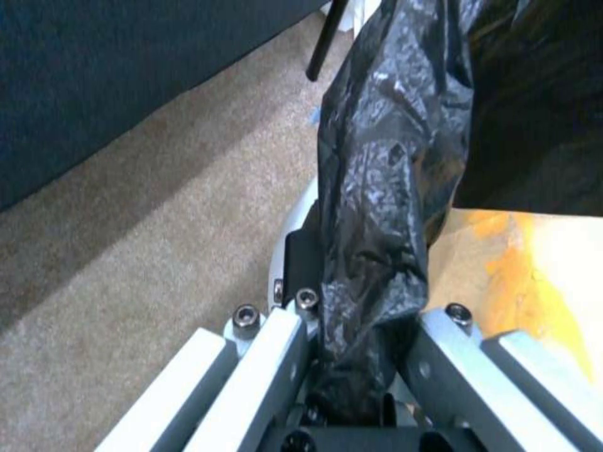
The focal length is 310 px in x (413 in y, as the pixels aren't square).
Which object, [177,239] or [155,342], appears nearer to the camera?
[155,342]

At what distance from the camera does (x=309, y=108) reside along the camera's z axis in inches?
23.39

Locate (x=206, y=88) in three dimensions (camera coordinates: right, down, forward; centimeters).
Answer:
(-16.1, -17.8, 52.9)

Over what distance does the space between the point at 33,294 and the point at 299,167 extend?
0.392 meters

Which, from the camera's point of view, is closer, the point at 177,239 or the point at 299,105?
the point at 177,239

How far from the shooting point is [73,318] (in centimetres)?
37.2

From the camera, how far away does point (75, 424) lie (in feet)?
1.131

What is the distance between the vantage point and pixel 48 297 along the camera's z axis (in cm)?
36.9

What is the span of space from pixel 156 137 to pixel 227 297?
0.714 ft

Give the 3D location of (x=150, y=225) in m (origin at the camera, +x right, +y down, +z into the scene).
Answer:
(-0.211, 0.000, 0.433)

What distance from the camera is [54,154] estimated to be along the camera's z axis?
21.5cm

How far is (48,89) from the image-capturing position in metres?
0.189

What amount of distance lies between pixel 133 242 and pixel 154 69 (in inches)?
9.38

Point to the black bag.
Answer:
[383,175]

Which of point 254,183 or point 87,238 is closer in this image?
point 87,238

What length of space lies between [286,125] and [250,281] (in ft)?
0.756

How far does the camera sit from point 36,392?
1.119 feet

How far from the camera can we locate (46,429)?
33.6cm
